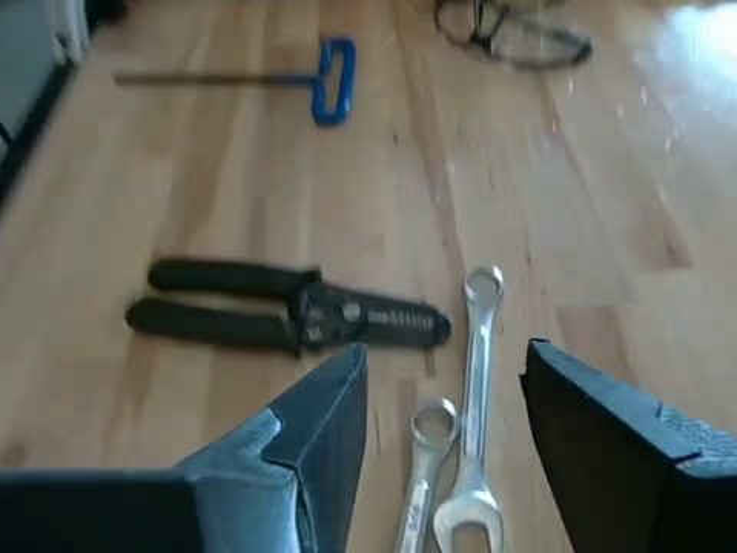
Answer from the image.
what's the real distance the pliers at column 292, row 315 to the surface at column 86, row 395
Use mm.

103mm

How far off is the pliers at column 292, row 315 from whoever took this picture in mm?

256mm

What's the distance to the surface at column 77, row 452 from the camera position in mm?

229mm

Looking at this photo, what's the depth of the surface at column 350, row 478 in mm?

86mm

